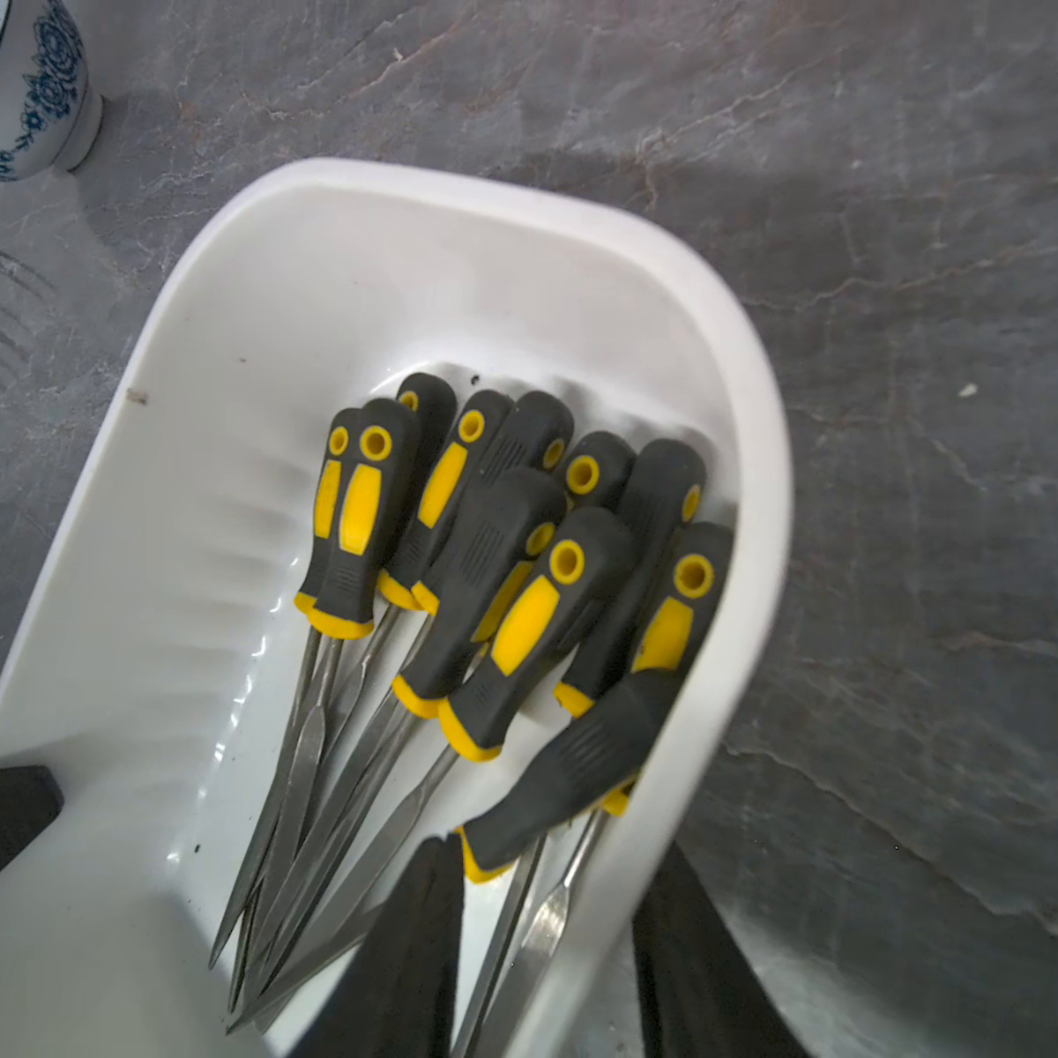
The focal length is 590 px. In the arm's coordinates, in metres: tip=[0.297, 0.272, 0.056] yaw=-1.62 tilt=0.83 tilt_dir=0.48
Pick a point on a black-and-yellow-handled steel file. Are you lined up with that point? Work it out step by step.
Black-and-yellow-handled steel file: at (587, 760)
Where the gripper would land if it went straight down: (609, 831)
Error right in the image ≈ -0.001 m
Error up in the image ≈ 0.013 m
Image right, in the arm's axes = (cos(yaw), sin(yaw)) = (cos(-1.62), sin(-1.62)) = (-0.049, -0.999)
Image up, in the arm's axes = (-sin(yaw), cos(yaw)) = (0.999, -0.049)
Move = error right * image right + error up * image up = -0.001 * (-0.049, -0.999) + 0.013 * (0.999, -0.049) = (0.013, 0.000) m
Target = tip + move = (0.297, 0.272) + (0.013, 0.000) = (0.310, 0.272) m
Distance to move = sqrt(0.013^2 + 0.000^2) = 0.013 m
Lined up (within 0.02 m)? 0.013 < 0.02, so yes
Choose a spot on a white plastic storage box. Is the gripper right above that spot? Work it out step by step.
White plastic storage box: at (358, 182)
Where the gripper would land if it went straight down: (609, 831)
Error right in the image ≈ -0.033 m
Error up in the image ≈ 0.117 m
Image right, in the arm's axes = (cos(yaw), sin(yaw)) = (cos(-1.62), sin(-1.62)) = (-0.049, -0.999)
Image up, in the arm's axes = (-sin(yaw), cos(yaw)) = (0.999, -0.049)
Move = error right * image right + error up * image up = -0.033 * (-0.049, -0.999) + 0.117 * (0.999, -0.049) = (0.118, 0.027) m
Target = tip + move = (0.297, 0.272) + (0.118, 0.027) = (0.415, 0.299) m
Distance to move = sqrt(0.118^2 + 0.027^2) = 0.121 m
Lined up (within 0.02 m)? 0.121 >= 0.02, so no
